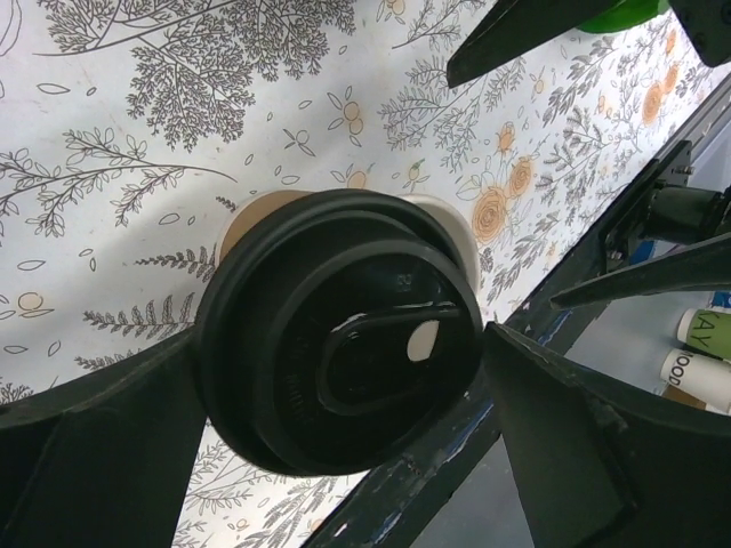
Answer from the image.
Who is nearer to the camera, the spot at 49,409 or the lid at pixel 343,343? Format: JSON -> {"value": "spot at 49,409"}
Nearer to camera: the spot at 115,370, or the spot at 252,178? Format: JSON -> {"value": "spot at 115,370"}
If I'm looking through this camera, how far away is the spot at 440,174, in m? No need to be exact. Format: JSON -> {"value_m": 0.28}
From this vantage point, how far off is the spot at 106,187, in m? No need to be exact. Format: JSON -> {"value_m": 0.17}
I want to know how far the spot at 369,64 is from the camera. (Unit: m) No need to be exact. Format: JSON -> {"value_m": 0.22}
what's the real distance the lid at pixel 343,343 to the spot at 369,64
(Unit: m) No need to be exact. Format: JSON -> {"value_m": 0.17}
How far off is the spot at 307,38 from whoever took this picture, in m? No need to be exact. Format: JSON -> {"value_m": 0.20}
